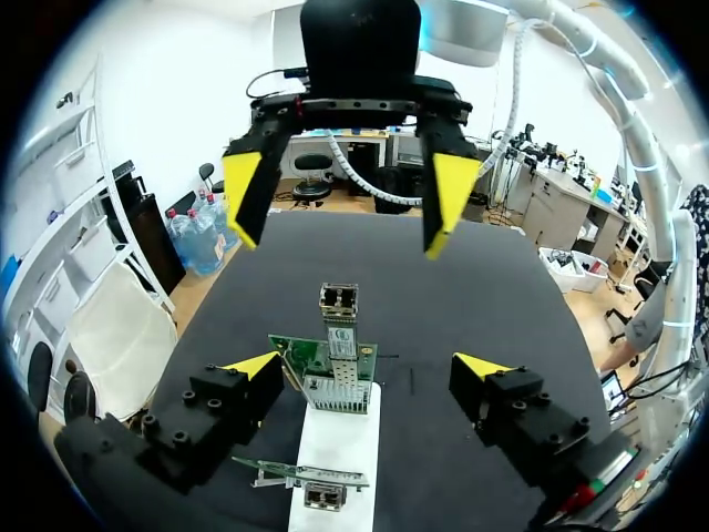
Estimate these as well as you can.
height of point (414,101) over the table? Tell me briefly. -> It's 27.0 centimetres up.
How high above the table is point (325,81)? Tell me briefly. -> Its height is 28.2 centimetres.
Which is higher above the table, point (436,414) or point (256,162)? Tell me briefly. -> It's point (256,162).
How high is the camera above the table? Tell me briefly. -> It's 26.4 centimetres up.
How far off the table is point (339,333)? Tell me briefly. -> It's 15.9 centimetres up.
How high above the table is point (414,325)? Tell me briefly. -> It's 0.0 centimetres up.
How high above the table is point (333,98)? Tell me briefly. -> Its height is 27.0 centimetres.
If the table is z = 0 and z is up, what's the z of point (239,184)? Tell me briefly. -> It's 23.4 centimetres up.
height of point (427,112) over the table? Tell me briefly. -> It's 26.3 centimetres up.
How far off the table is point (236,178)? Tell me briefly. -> Its height is 23.6 centimetres.
